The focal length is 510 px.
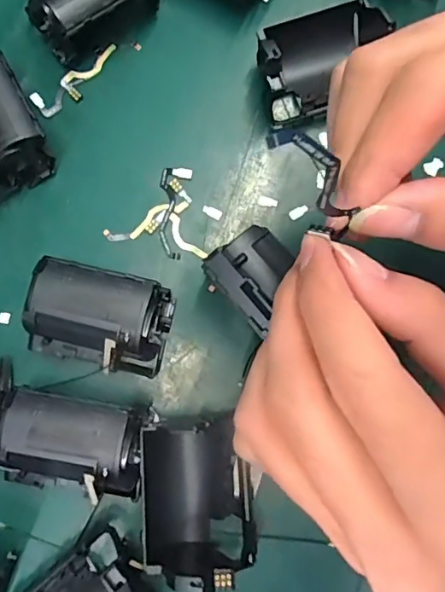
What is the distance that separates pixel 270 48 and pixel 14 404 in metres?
0.223

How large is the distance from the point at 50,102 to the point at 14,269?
0.104 metres

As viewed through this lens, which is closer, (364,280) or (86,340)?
(364,280)

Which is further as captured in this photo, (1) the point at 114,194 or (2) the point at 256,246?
(1) the point at 114,194

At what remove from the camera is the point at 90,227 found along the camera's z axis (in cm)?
28.8

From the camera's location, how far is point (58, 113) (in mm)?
292

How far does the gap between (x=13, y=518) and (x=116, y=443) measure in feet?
0.278

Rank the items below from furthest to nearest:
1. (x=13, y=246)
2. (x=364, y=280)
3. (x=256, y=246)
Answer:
(x=13, y=246)
(x=256, y=246)
(x=364, y=280)

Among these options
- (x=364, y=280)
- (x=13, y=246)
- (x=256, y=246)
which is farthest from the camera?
(x=13, y=246)

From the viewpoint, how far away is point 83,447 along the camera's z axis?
9.41 inches

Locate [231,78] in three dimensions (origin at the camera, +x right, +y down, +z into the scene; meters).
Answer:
(0.006, -0.134, 0.301)

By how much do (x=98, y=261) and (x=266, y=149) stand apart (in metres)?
0.118

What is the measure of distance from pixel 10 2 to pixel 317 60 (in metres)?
0.196

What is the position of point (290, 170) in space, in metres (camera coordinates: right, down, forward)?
(0.040, -0.074, 0.294)

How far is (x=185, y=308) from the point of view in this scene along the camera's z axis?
28.7 centimetres

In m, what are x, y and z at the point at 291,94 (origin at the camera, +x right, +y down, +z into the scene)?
(0.042, -0.122, 0.297)

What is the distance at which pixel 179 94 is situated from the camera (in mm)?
298

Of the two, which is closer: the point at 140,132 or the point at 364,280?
the point at 364,280

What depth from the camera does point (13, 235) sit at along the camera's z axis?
285mm

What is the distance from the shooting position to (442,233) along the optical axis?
0.487 feet

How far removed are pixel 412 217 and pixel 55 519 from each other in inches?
9.52

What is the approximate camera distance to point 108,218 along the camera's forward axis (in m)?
0.289

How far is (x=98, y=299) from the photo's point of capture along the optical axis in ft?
0.806
